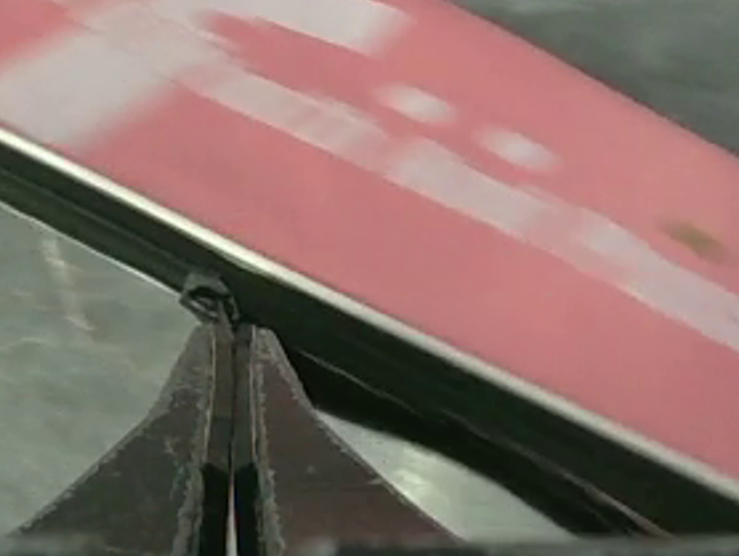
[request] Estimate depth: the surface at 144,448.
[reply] 9.9 cm
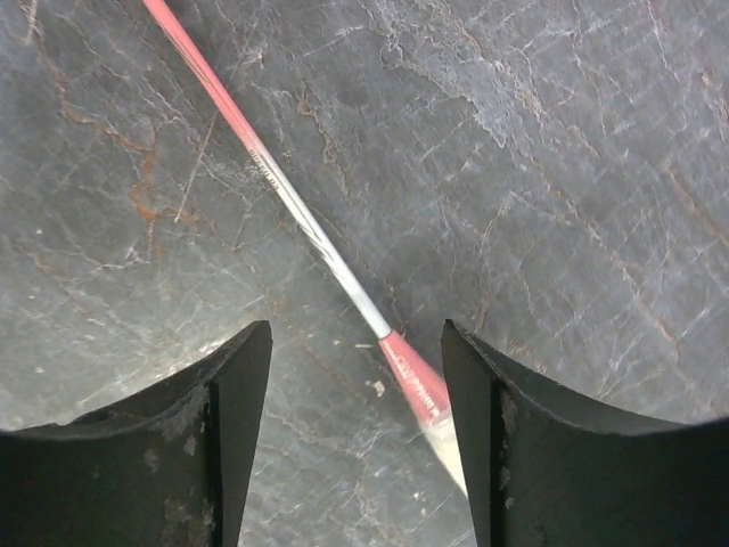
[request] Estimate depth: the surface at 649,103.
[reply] 21.1 cm
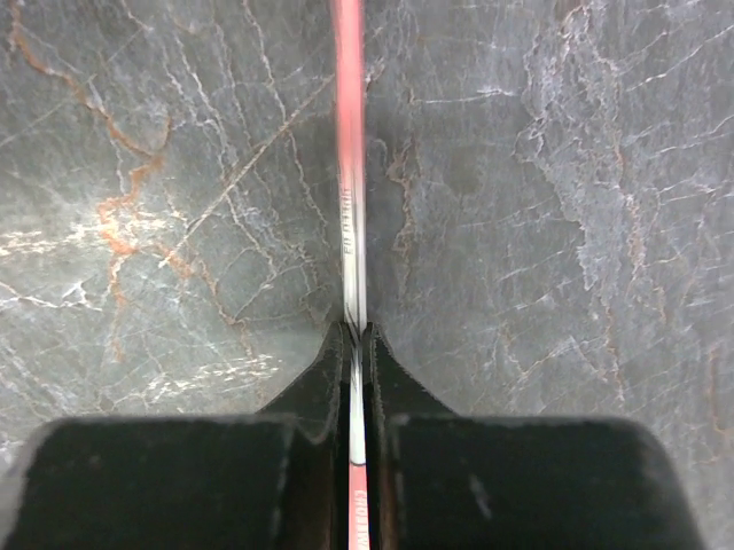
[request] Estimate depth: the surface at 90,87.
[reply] 10.9 cm
